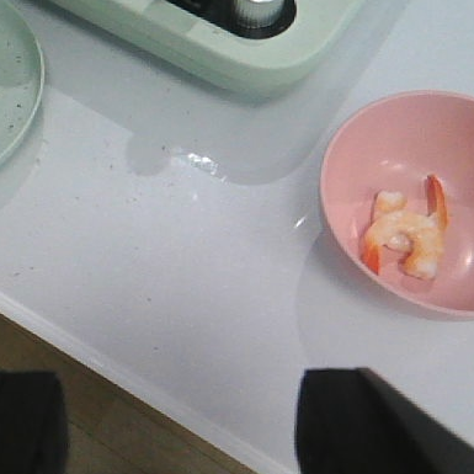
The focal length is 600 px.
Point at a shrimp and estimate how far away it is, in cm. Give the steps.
Location: (415, 234)
Edges: (375, 221), (445, 229)
Span in pixels = √((445 − 375)² + (229 − 221)²) = 70 px
Physical span ≈ 4.3 cm
Depth = focal length × physical span / span in pixels = 600 × 4.3 / 70 = 36.9 cm
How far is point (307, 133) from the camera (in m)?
0.406
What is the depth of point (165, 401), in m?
0.334
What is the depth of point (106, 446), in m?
1.079
